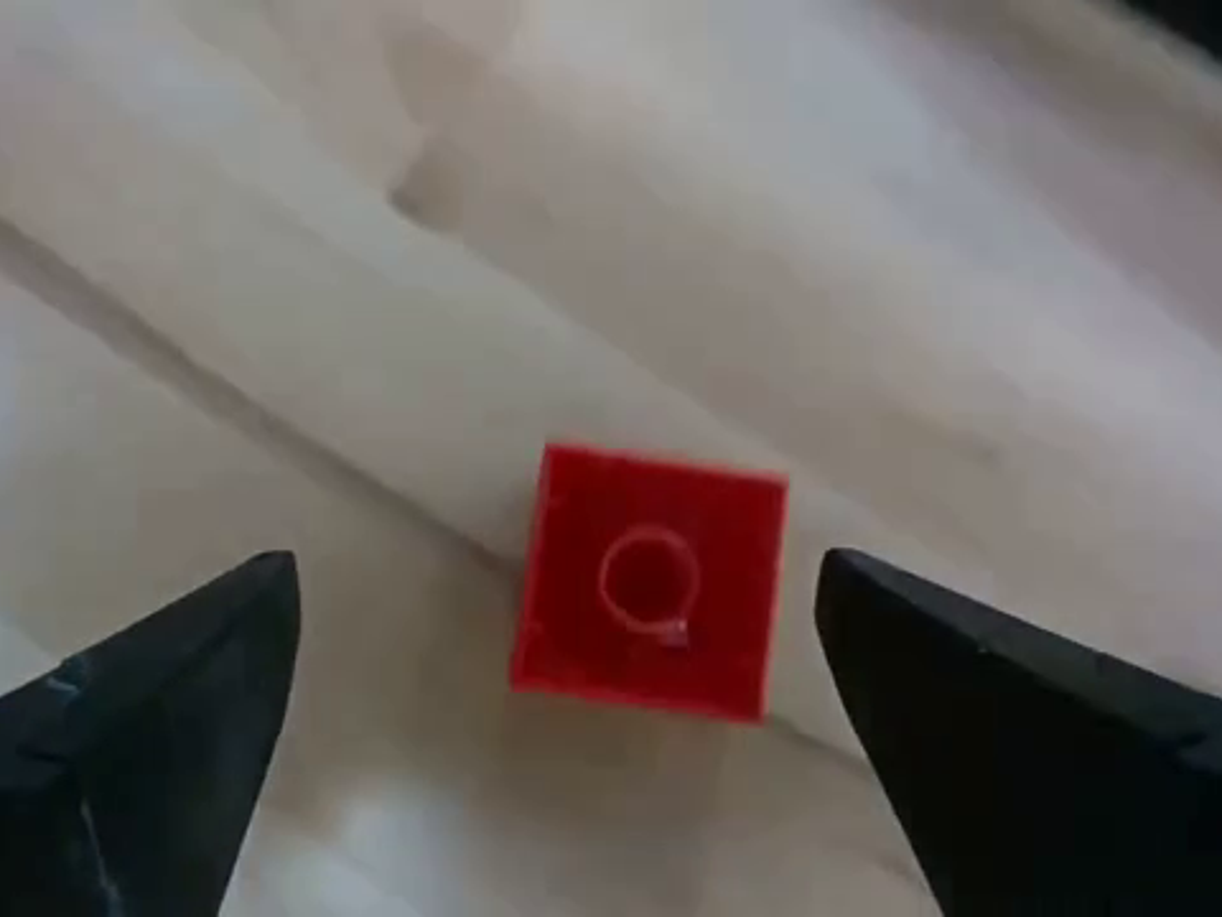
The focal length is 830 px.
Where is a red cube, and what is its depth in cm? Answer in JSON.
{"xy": [653, 561], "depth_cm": 11.2}
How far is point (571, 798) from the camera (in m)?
0.130
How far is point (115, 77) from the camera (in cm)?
14.3
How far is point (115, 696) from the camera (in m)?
0.067
